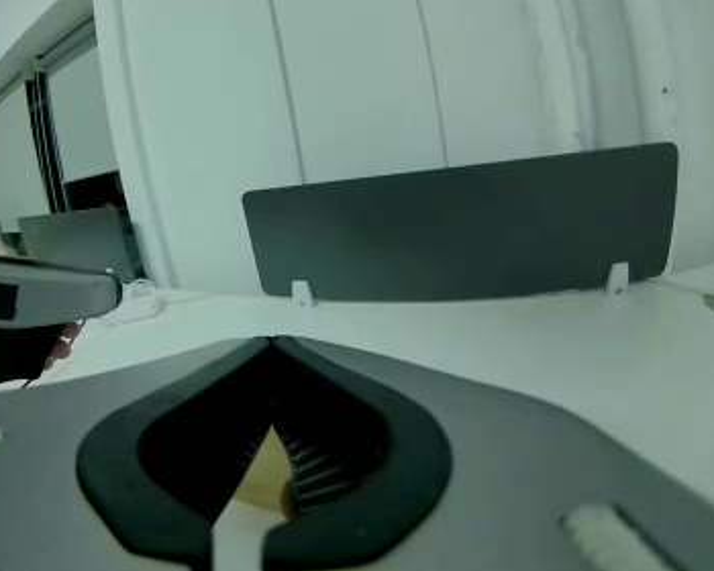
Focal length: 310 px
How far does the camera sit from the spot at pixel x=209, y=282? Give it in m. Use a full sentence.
The spot at pixel x=209, y=282 is at a depth of 0.833 metres.

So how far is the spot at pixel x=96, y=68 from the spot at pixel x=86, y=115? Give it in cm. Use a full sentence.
The 3D distance between the spot at pixel x=96, y=68 and the spot at pixel x=86, y=115 comes to 21.3 centimetres.

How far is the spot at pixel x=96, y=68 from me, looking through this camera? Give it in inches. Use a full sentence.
The range from the camera to the spot at pixel x=96, y=68 is 27.8 inches.

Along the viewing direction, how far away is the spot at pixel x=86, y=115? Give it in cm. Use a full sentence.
The range from the camera to the spot at pixel x=86, y=115 is 80.8 centimetres.

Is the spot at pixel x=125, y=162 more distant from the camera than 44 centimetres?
yes

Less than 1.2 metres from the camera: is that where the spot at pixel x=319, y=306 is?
yes

